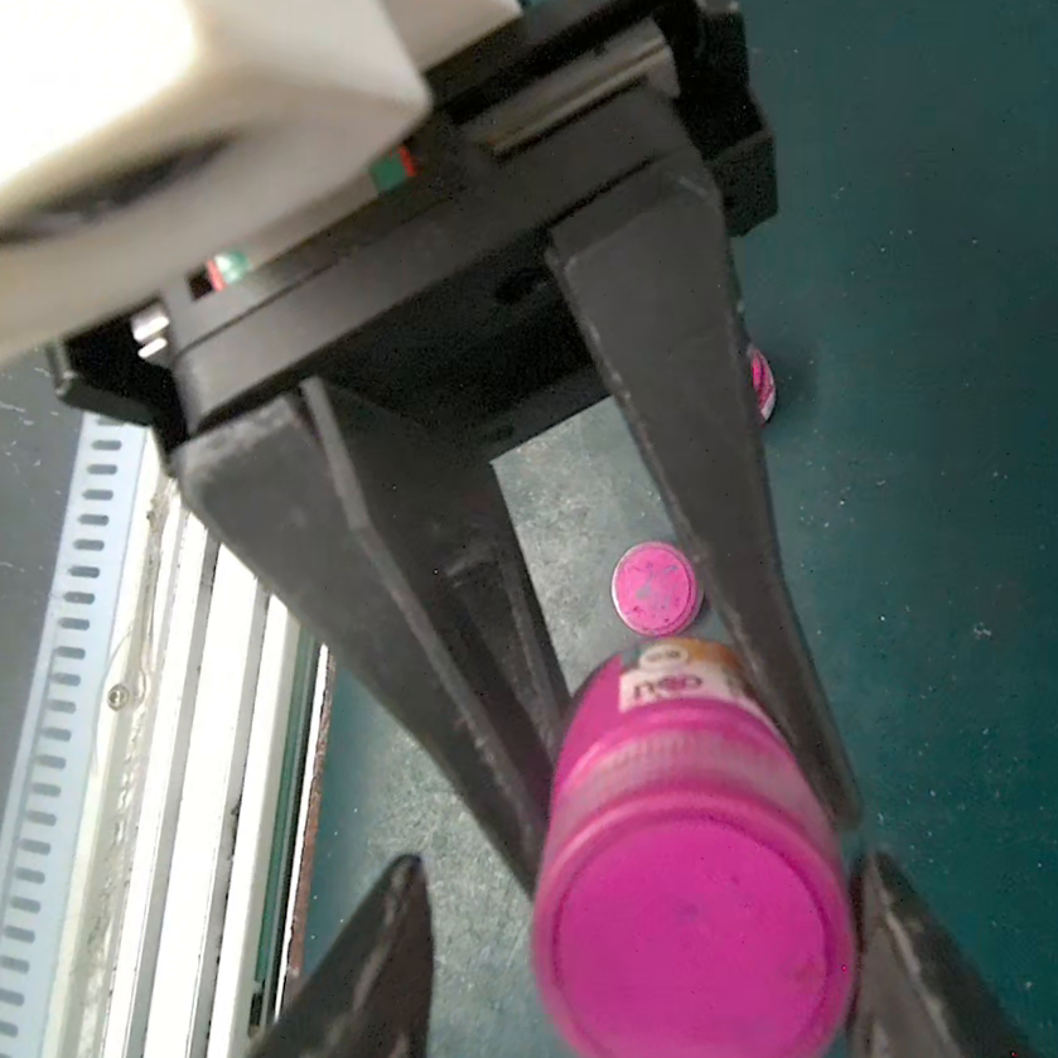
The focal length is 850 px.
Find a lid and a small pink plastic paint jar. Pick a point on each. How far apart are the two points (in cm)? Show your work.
Lid: pixel (656, 593), depth ≈ 32.4 cm
Small pink plastic paint jar: pixel (690, 893), depth ≈ 7.9 cm
Gap across the image ≈ 2.2 cm
Depth gap = 32.4 - 7.9 = 24.5 cm
Straight-line distance = √(gap across the image² + depth gap²) = √(2.2² + 24.5²) = 24.6 cm
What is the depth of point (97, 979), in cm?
34.8
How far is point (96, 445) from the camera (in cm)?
40.9
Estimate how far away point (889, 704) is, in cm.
29.9
